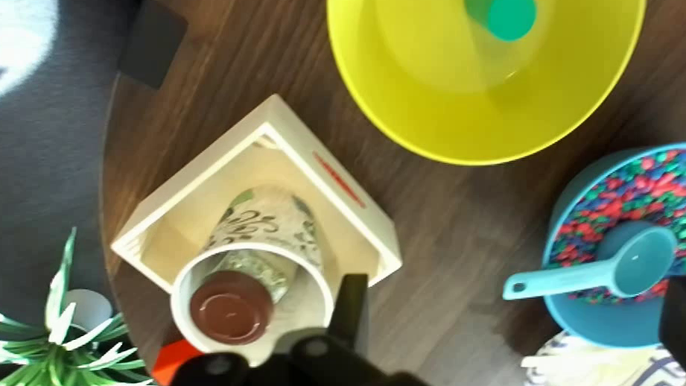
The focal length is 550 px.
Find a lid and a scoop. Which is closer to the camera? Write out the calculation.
Lid: pixel (230, 302), depth ≈ 29.6 cm
Scoop: pixel (631, 265), depth ≈ 41.5 cm
Comparison: 29.6 < 41.5
Closer to the camera: lid
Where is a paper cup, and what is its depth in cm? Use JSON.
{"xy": [267, 223], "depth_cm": 32.7}
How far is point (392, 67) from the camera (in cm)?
35.6
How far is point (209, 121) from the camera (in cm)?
37.5
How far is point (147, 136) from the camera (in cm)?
37.5
